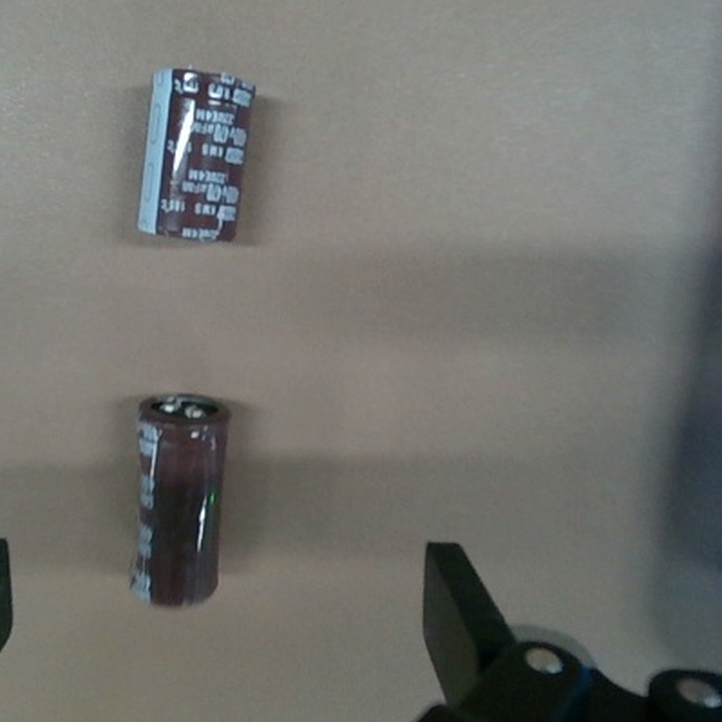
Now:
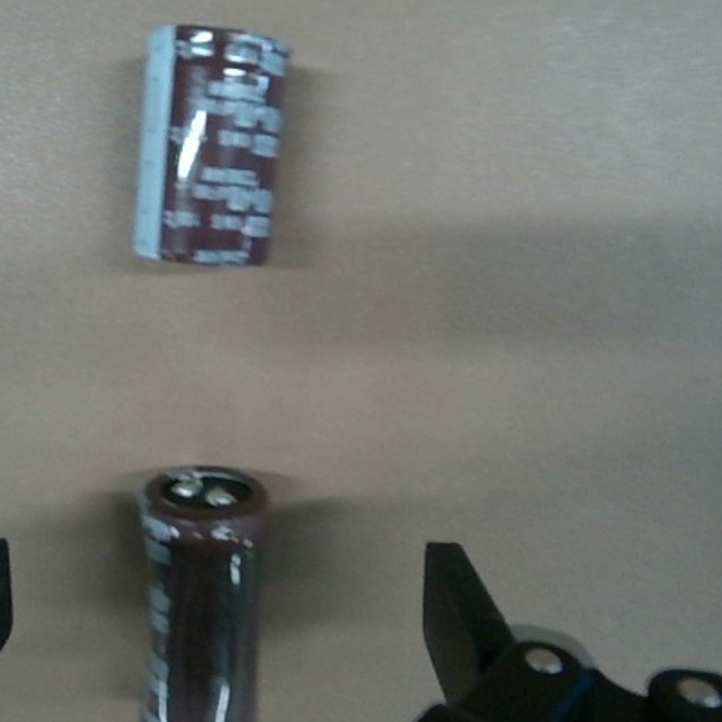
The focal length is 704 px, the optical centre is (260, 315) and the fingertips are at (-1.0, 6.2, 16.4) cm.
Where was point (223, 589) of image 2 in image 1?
[195, 475]
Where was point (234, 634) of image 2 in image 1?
[202, 507]
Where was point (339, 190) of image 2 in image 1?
[290, 189]
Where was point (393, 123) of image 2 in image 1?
[331, 140]
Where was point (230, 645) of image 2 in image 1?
[199, 516]
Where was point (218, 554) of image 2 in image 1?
[191, 451]
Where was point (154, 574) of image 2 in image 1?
[143, 464]
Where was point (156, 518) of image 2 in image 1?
[146, 423]
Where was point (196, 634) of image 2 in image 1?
[173, 509]
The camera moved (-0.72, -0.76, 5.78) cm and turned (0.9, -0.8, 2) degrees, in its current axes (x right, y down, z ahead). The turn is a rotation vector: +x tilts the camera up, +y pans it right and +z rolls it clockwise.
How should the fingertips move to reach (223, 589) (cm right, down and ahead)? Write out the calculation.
Match in image 1: (195, 475)
Lens distortion: small
With the camera's turn undone = (195, 475) rotated by (-0.9, 0.8, -2) degrees = (211, 488)
Shift in y = 488 - 589 = -101 px
Pixels from centre = 488 - 315 = 173 px
Depth = (focal length * move down - pixels from centre * move ahead) / shift = (704 * (-0.76) - 173 * 5.78) / (-101) = (-535.04 - 999.94) / (-101) = -1534.98 / (-101) = 15.2 cm
Right of the camera = (x - centre x) * depth / focal length = (223 - 260) * 15.2 / 704 = -0.8 cm
Down from the camera = (y - centre y) * depth / focal length = (589 - 315) * 15.2 / 704 = 5.9 cm
Offset = (right, down, depth) - fingertips = (-0.8, 5.9, 15.2) - (-1.0, 6.2, 16.4) = (0.2, -0.3, -1.2) cm
Between the fingers? yes
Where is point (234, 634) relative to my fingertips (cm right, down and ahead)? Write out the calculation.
Match in image 1: (202, 507)
Lens distortion: small
With the camera's turn undone = (202, 507) rotated by (-0.9, 0.8, -2) degrees = (219, 520)
Shift in y = 520 - 634 = -114 px
Pixels from centre = 520 - 315 = 205 px
Depth = (focal length * move down - pixels from centre * move ahead) / shift = (704 * (-0.76) - 205 * 5.78) / (-114) = (-535.04 - 1184.9) / (-114) = -1719.94 / (-114) = 15.1 cm
Right of the camera = (x - centre x) * depth / focal length = (234 - 260) * 15.1 / 704 = -0.6 cm
Down from the camera = (y - centre y) * depth / focal length = (634 - 315) * 15.1 / 704 = 6.8 cm
Offset = (right, down, depth) - fingertips = (-0.6, 6.8, 15.1) - (-1.0, 6.2, 16.4) = (0.4, 0.6, -1.3) cm
Between the fingers? yes
